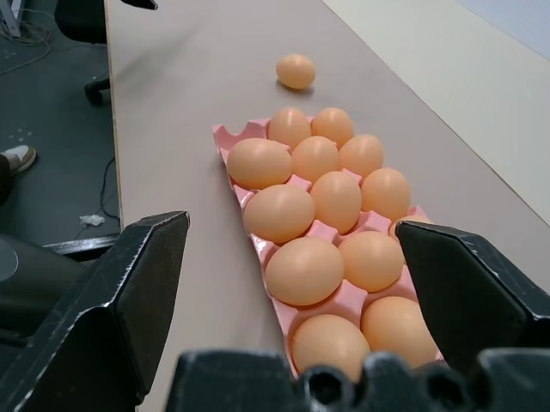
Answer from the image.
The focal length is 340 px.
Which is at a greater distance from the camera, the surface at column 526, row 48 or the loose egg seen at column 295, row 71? The surface at column 526, row 48
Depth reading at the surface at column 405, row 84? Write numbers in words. Forty-seven centimetres
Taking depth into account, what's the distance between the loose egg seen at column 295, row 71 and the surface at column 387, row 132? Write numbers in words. Thirteen centimetres
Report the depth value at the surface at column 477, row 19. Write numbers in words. Seventy-two centimetres
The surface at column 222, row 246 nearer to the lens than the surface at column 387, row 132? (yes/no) Yes
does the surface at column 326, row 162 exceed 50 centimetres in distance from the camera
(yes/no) No
